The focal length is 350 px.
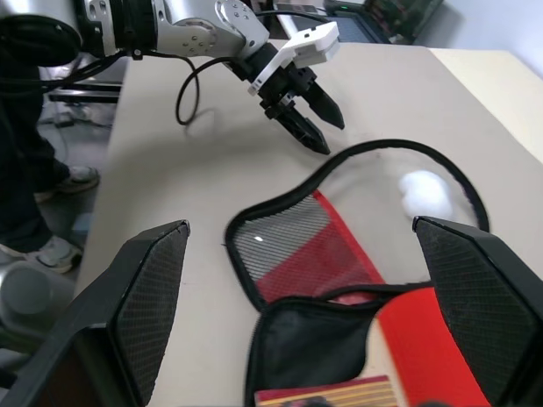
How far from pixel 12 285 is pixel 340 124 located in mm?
405

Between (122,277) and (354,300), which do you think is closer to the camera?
(122,277)

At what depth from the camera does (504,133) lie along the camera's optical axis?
1.762ft

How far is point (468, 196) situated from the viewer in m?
0.405

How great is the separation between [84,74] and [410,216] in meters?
0.353

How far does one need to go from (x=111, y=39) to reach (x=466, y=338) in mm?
322

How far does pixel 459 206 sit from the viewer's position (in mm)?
397

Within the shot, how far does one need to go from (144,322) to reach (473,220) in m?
0.402

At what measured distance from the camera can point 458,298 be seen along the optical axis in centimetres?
8.3

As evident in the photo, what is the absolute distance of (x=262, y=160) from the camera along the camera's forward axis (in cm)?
40.8

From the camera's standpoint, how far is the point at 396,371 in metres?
0.263

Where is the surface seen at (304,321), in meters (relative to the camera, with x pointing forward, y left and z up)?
(0.280, -0.026, -0.094)

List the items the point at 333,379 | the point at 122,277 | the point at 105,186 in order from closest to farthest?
1. the point at 122,277
2. the point at 333,379
3. the point at 105,186

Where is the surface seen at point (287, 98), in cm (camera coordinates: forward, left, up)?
(38.6, -1.7, 11.7)

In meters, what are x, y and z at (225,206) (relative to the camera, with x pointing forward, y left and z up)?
(0.363, 0.049, -0.003)

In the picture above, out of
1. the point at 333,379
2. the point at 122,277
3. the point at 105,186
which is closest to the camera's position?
the point at 122,277

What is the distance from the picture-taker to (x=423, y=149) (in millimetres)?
417

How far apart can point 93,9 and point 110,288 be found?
28.6 cm

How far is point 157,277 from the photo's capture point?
7.6 centimetres

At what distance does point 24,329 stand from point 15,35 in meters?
0.280

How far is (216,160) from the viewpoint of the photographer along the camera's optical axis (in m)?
0.398

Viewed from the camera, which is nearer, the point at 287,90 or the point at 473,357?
the point at 473,357
